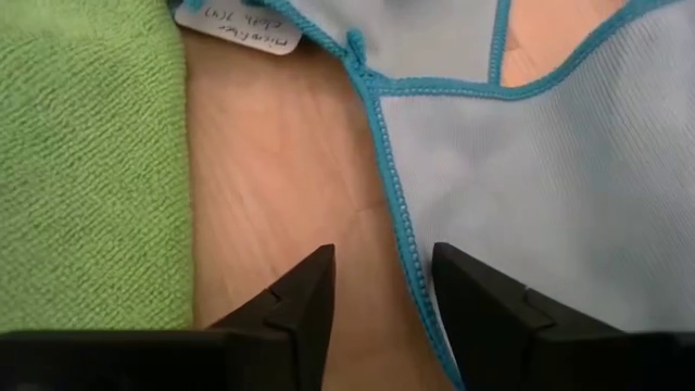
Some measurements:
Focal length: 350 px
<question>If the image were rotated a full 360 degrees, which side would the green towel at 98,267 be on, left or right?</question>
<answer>Left.</answer>
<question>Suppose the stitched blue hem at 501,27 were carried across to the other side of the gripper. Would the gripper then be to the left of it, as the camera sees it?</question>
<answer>No.</answer>
